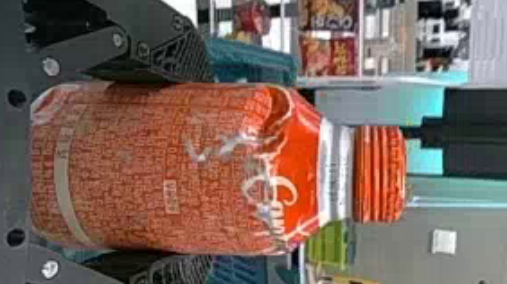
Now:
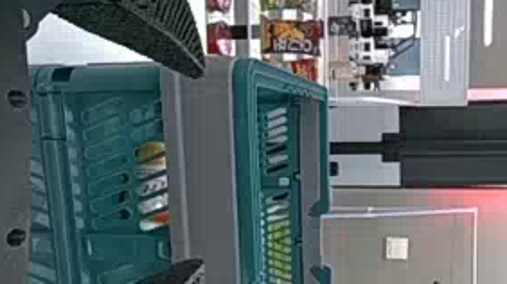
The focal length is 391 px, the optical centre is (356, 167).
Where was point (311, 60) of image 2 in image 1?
[351, 38]
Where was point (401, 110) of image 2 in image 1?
[447, 92]
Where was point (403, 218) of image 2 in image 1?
[451, 210]
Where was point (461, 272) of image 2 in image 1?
out of view
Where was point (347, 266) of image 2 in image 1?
[391, 257]
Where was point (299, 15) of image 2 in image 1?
out of view
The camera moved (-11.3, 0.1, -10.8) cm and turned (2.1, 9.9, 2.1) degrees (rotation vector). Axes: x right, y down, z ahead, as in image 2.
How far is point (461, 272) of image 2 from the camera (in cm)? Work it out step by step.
Match in image 1: out of view, so can't triangulate
Depth ≈ 226.4 cm
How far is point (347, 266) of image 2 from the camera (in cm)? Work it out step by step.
Match in image 1: (391, 257)
Lens distortion: small
With the camera's turn undone = (391, 257) rotated by (-2.1, -9.9, -2.1) degrees = (327, 272)
Shift in x = 327 − 347 = -20 px
Pixels from centre = 327 − 356 = -29 px
Depth = (focal length × move right − pixels from centre × move ahead) / shift = (391 × (-11.3) − (-29) × (-10.8)) / (-20) = (-4418.3 − 313.2) / (-20) = -4731.5 / (-20) = 236.6 cm
